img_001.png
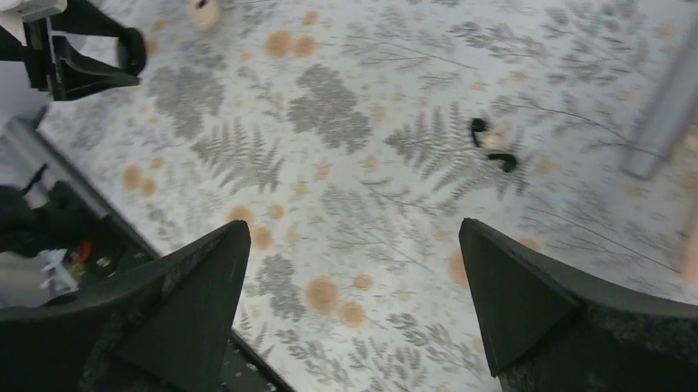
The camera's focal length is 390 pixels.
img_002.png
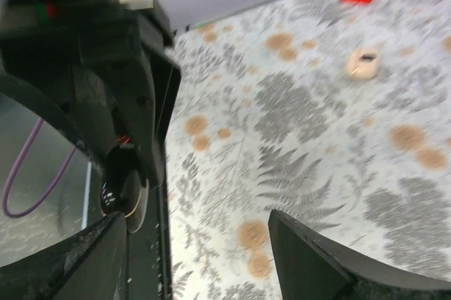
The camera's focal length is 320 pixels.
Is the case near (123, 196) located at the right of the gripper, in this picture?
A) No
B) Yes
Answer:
A
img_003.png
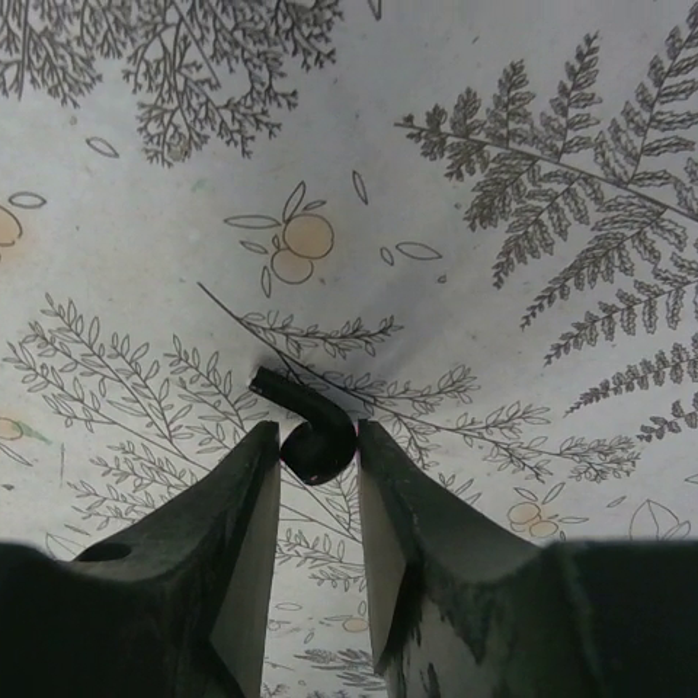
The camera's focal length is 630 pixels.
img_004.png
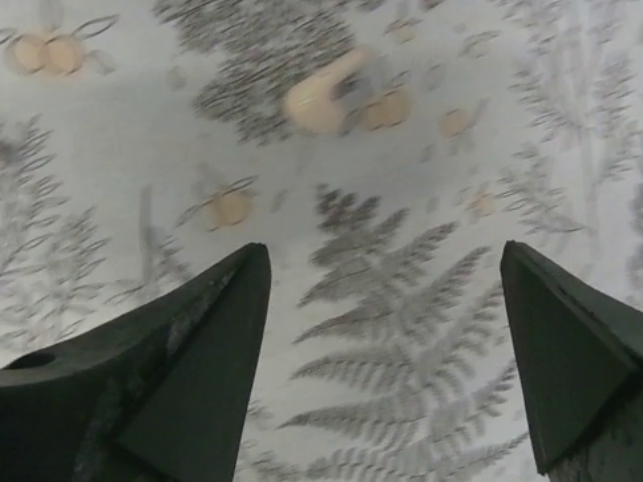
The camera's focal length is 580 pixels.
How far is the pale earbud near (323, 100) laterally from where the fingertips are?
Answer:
1.9 centimetres to the left
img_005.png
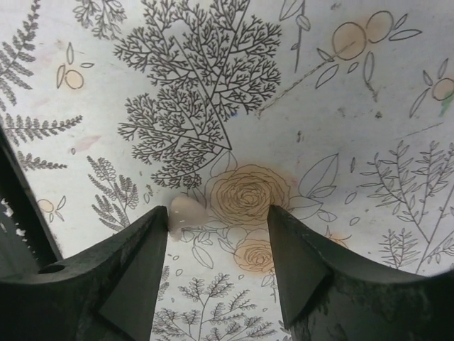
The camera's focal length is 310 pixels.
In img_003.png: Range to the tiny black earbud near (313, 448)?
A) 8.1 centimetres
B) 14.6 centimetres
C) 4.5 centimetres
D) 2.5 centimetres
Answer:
B
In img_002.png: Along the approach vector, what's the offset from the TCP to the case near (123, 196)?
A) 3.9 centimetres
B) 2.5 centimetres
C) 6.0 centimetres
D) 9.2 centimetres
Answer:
B
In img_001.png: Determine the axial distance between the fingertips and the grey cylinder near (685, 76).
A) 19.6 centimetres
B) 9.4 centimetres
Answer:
A
